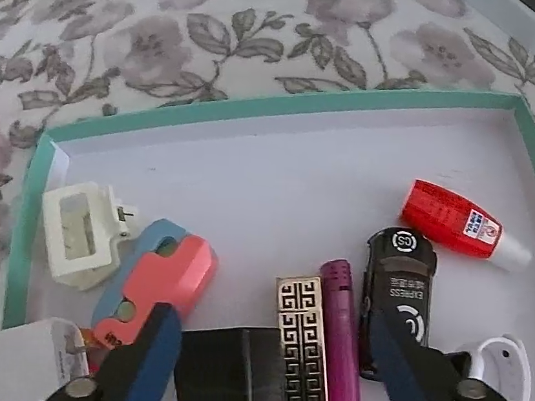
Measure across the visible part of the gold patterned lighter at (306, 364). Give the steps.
True span: about 1.8 cm
Edge pixels: (283, 365), (325, 364)
Span in pixels = sqrt((325 - 283)^2 + (365 - 364)^2) = 42 px
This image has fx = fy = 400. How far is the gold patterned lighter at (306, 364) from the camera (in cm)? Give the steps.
Depth = focal length * true span / span in pixels = 400 * 1.8 / 42 = 17.1 cm
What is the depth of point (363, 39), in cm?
26.2
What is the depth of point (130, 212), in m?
0.212
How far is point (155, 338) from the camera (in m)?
0.094
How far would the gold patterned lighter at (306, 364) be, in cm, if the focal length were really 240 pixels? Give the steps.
Depth = focal length * true span / span in pixels = 240 * 1.8 / 42 = 10.3 cm
